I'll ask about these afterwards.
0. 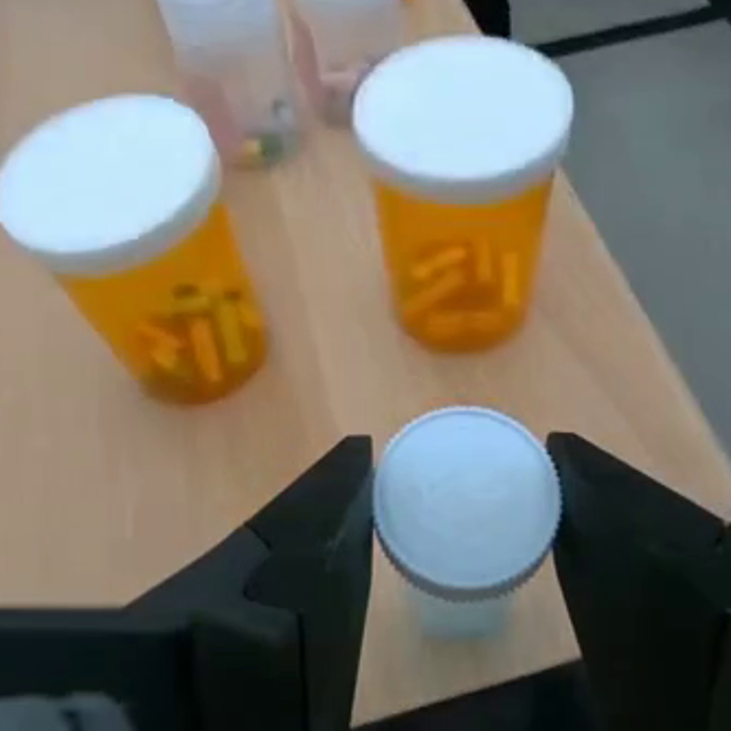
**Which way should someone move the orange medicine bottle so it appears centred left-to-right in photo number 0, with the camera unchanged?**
right

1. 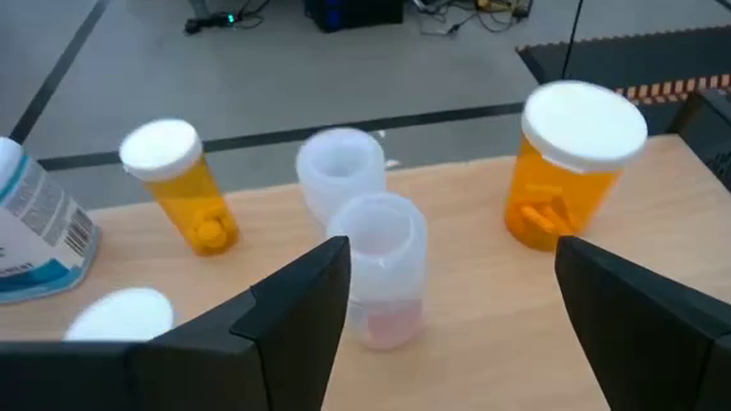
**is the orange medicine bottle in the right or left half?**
right

